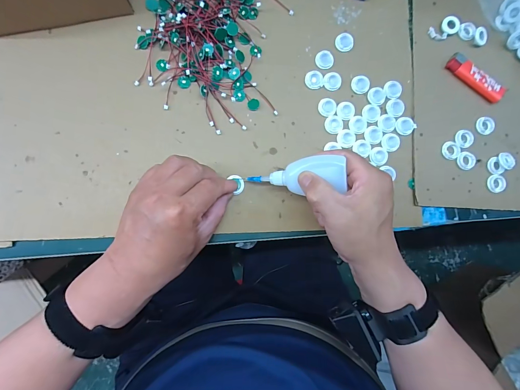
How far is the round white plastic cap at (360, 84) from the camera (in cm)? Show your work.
Edges: (350, 84), (370, 84)
Real span ≈ 2.5 cm
Span in pixels = 370 − 350 = 20 px
Focal length ≈ 280 px
Distance = focal length × real span / span in pixels = 280 × 2.5 / 20 = 35.0 cm
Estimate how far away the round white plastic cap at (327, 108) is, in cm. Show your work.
Edges: (327, 97), (327, 117)
Real span ≈ 2.4 cm
Span in pixels = 117 − 97 = 20 px
Distance = focal length × real span / span in pixels = 280 × 2.4 / 20 = 33.6 cm
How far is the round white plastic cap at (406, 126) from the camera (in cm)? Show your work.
Edges: (395, 126), (416, 126)
Real span ≈ 2.7 cm
Span in pixels = 416 − 395 = 21 px
Distance = focal length × real span / span in pixels = 280 × 2.7 / 21 = 36.0 cm
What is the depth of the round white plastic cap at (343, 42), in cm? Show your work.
Edges: (344, 32), (344, 52)
Real span ≈ 2.5 cm
Span in pixels = 52 − 32 = 20 px
Distance = focal length × real span / span in pixels = 280 × 2.5 / 20 = 35.0 cm
